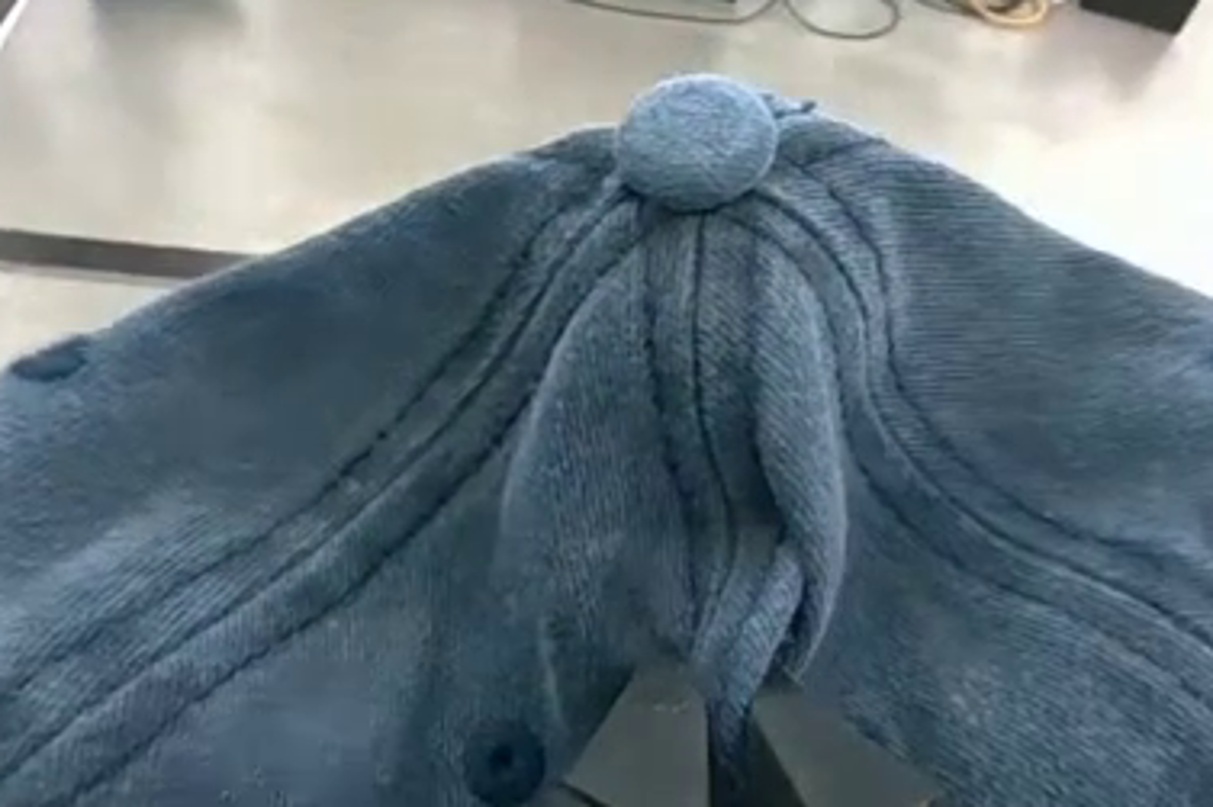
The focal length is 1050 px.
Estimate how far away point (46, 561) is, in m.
0.108
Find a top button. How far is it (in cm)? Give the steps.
Position in the image: (696, 139)
Endpoints: (616, 144), (777, 144)
Apparent size = 777 - 616 = 161 px
Real size ≈ 1.8 cm
Depth = focal length * real size / apparent size = 1050 * 1.8 / 161 = 11.7 cm
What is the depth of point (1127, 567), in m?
0.113
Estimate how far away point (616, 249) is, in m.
0.116
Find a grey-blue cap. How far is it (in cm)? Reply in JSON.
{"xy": [696, 397], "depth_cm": 11.0}
